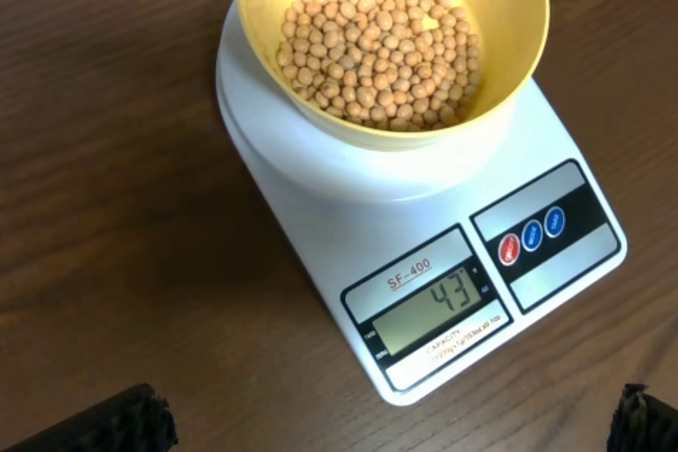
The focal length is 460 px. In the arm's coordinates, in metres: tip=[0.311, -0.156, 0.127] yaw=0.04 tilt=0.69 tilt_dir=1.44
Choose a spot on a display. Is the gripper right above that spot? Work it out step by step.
Display: pixel (434, 306)
Spot straight below the gripper: (354, 384)
Error right in the picture: about 0.035 m
Error up in the picture: about 0.037 m
Picture right, in the arm's axes = (cos(yaw), sin(yaw)) = (cos(0.04), sin(0.04)) = (0.999, 0.040)
Picture up, in the arm's axes = (-sin(yaw), cos(yaw)) = (-0.040, 0.999)
Move = error right * picture right + error up * picture up = 0.035 * (0.999, 0.040) + 0.037 * (-0.040, 0.999) = (0.033, 0.038) m
Target = tip + move = (0.311, -0.156) + (0.033, 0.038) = (0.344, -0.118) m
Distance to move = sqrt(0.033^2 + 0.038^2) = 0.050 m
Lined up (within 0.02 m)? 0.050 >= 0.02, so no
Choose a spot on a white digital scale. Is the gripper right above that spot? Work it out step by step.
White digital scale: pixel (442, 265)
Spot straight below the gripper: (354, 384)
Error right in the picture: about 0.039 m
Error up in the picture: about 0.056 m
Picture right, in the arm's axes = (cos(yaw), sin(yaw)) = (cos(0.04), sin(0.04)) = (0.999, 0.040)
Picture up, in the arm's axes = (-sin(yaw), cos(yaw)) = (-0.040, 0.999)
Move = error right * picture right + error up * picture up = 0.039 * (0.999, 0.040) + 0.056 * (-0.040, 0.999) = (0.037, 0.058) m
Target = tip + move = (0.311, -0.156) + (0.037, 0.058) = (0.348, -0.098) m
Distance to move = sqrt(0.037^2 + 0.058^2) = 0.069 m
Lined up (within 0.02 m)? 0.069 >= 0.02, so no
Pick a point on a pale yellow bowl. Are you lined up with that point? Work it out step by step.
Pale yellow bowl: pixel (522, 37)
Spot straight below the gripper: (354, 384)
Error right in the picture: about 0.060 m
Error up in the picture: about 0.142 m
Picture right, in the arm's axes = (cos(yaw), sin(yaw)) = (cos(0.04), sin(0.04)) = (0.999, 0.040)
Picture up, in the arm's axes = (-sin(yaw), cos(yaw)) = (-0.040, 0.999)
Move = error right * picture right + error up * picture up = 0.060 * (0.999, 0.040) + 0.142 * (-0.040, 0.999) = (0.054, 0.144) m
Target = tip + move = (0.311, -0.156) + (0.054, 0.144) = (0.365, -0.012) m
Distance to move = sqrt(0.054^2 + 0.144^2) = 0.154 m
Lined up (within 0.02 m)? 0.154 >= 0.02, so no
